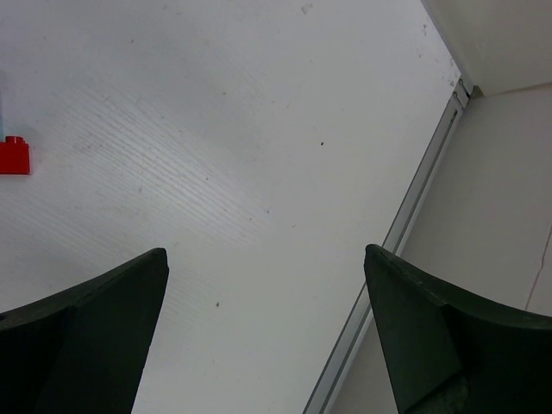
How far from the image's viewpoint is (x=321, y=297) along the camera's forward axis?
0.406 metres

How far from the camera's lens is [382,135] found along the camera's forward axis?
452mm

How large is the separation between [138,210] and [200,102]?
0.112 metres

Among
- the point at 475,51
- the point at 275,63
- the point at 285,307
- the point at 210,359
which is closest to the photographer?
the point at 210,359

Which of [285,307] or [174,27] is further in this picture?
[285,307]

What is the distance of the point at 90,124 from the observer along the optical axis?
264mm

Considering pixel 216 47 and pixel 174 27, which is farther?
pixel 216 47

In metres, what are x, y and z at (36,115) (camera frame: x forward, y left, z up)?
(0.244, 0.175, 0.068)

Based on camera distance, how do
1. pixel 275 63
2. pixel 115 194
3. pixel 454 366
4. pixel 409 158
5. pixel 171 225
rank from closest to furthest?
pixel 454 366, pixel 115 194, pixel 171 225, pixel 275 63, pixel 409 158

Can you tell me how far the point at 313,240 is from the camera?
0.395 metres

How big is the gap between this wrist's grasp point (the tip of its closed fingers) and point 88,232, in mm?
186

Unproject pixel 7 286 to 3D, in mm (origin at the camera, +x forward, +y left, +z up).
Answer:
(240, 193, -55)

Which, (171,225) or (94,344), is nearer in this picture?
(94,344)

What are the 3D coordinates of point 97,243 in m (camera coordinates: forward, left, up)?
(0.271, 0.144, -0.027)

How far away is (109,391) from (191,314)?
0.748 feet

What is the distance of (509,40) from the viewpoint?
1.653 feet

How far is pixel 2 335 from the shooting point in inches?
2.39

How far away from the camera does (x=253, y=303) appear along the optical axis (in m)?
0.354

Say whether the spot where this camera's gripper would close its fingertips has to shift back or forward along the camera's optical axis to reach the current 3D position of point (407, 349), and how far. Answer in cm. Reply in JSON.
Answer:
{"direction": "back", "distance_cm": 4.9}

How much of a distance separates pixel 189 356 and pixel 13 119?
240 mm

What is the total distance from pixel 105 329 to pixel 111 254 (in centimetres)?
20.2

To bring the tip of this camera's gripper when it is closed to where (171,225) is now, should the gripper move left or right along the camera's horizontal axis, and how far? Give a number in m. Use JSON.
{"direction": "left", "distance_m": 0.090}

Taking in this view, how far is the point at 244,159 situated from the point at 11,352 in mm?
288

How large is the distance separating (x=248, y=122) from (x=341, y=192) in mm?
146

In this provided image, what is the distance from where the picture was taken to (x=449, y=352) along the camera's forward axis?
7.5 cm

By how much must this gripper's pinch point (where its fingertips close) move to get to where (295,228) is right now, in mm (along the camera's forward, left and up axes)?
(230, -25, -2)

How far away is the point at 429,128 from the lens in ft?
1.671
